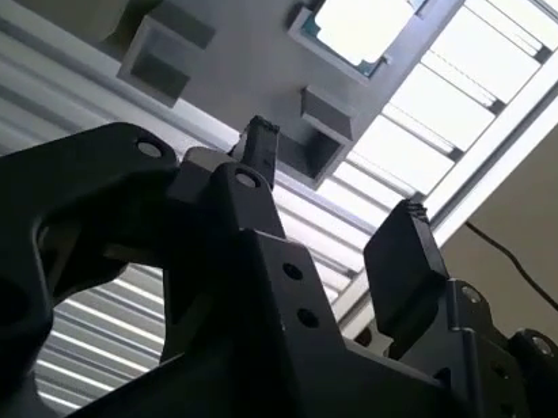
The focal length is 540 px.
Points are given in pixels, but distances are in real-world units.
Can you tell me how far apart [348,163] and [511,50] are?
0.120 metres

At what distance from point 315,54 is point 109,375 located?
0.328 meters

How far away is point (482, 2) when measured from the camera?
0.294 m

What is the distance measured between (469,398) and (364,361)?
0.018 meters

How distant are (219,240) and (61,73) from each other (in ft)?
0.902

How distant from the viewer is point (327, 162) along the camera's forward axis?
304 millimetres

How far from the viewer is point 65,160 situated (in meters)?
0.093

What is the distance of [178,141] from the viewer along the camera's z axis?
34.9 centimetres

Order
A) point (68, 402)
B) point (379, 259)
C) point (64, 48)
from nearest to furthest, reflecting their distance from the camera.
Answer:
point (379, 259) < point (64, 48) < point (68, 402)

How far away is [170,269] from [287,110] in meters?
0.237

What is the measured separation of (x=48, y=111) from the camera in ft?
1.123

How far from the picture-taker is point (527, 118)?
33.2 cm

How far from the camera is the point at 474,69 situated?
0.315 metres

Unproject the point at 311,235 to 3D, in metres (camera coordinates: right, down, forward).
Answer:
(0.024, 0.019, 0.384)

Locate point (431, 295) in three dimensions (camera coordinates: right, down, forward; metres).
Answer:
(0.036, 0.021, 0.127)

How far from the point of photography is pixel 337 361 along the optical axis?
0.074 m

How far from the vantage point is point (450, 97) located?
32.4 centimetres

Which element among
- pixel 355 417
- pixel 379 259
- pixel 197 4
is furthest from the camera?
pixel 197 4

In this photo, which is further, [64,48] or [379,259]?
[64,48]

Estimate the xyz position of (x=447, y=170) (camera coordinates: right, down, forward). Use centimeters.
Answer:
(11.2, -2.6, 35.1)

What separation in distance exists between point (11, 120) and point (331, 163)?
0.672ft

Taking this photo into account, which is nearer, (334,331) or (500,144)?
(334,331)

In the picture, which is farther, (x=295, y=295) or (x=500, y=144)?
(x=500, y=144)
